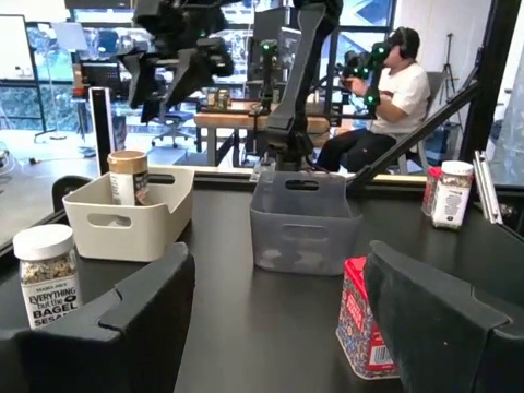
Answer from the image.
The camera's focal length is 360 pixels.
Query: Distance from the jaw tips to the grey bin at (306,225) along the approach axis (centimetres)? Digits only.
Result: 32.6
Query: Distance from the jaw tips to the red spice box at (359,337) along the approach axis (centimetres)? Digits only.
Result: 16.4
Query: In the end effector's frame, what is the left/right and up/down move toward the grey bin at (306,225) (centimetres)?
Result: right: 6.7; down: 13.3
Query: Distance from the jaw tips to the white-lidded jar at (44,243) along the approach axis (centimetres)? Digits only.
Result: 19.7
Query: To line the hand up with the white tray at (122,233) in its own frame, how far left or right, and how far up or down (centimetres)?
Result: left: 18.1; down: 15.3
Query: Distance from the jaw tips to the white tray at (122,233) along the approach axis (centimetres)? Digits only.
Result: 34.5
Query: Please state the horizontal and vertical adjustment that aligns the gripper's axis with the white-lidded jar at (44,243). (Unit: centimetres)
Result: left: 19.9; down: 9.5
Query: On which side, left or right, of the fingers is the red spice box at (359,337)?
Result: right
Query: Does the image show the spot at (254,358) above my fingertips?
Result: no
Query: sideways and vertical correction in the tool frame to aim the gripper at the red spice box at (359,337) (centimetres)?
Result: right: 9.4; down: 17.3
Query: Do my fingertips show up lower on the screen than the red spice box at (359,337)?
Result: no
